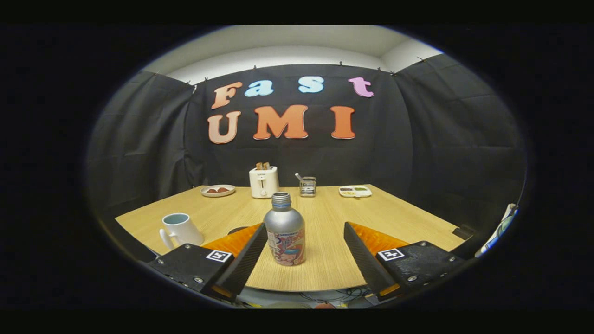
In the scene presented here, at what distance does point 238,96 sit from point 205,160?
0.677 metres

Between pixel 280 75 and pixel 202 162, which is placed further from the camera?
pixel 202 162

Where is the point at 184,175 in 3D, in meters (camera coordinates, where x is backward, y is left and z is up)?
(-1.001, 1.068, -0.029)

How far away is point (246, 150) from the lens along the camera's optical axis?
94.8 cm

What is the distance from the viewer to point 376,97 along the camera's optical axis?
0.817 m

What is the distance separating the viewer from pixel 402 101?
2.479 feet

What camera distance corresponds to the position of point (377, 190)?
0.692 metres

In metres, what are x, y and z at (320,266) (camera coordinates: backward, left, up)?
(-0.181, -0.018, -0.183)

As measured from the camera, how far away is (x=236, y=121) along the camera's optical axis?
3.003 ft

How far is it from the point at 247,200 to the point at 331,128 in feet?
2.220

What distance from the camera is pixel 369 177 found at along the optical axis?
0.901 meters

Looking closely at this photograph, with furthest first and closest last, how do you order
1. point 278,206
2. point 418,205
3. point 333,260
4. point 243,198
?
point 418,205 > point 243,198 > point 333,260 > point 278,206

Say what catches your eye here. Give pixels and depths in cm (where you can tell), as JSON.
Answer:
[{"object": "white cup", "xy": [180, 229]}, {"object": "dark round coaster", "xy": [237, 229]}, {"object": "small glass holder", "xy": [307, 186]}, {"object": "white toaster", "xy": [263, 182], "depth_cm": 61.8}, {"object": "silver aluminium bottle", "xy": [284, 232], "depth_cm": 15.5}, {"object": "divided dish", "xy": [355, 191], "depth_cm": 65.6}]

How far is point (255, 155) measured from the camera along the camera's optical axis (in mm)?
948

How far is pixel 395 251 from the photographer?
67 millimetres

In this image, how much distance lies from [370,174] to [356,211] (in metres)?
0.522

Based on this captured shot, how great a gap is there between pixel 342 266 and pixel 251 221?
0.283 m

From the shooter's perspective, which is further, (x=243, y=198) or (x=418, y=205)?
(x=418, y=205)
